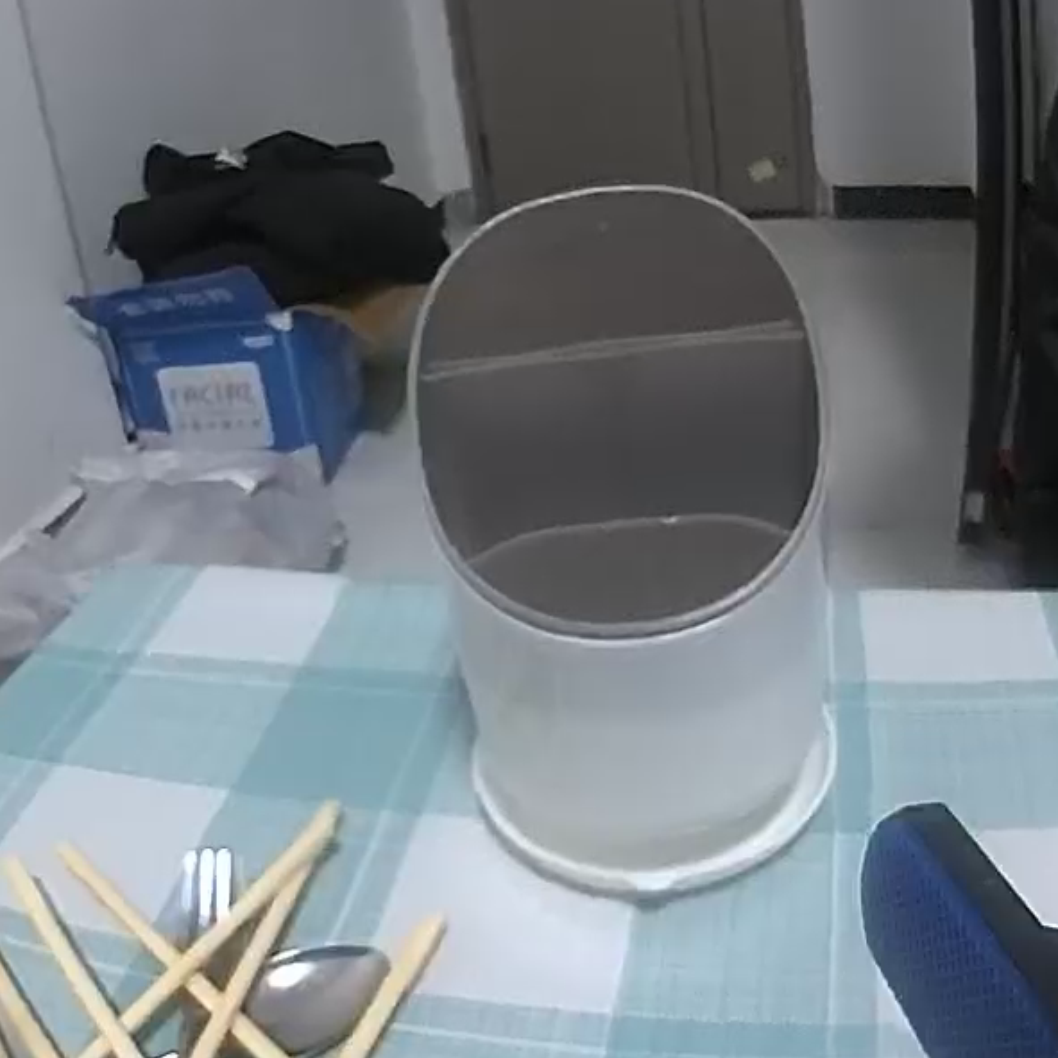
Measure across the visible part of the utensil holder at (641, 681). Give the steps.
Actual size ≈ 21.0 cm
Opposite edges: (585, 189), (687, 891)
Apparent size = √((687 - 585)² + (891 - 189)²) = 709 px
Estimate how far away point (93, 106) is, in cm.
147.4
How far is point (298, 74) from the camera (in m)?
2.038
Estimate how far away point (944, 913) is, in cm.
8.6
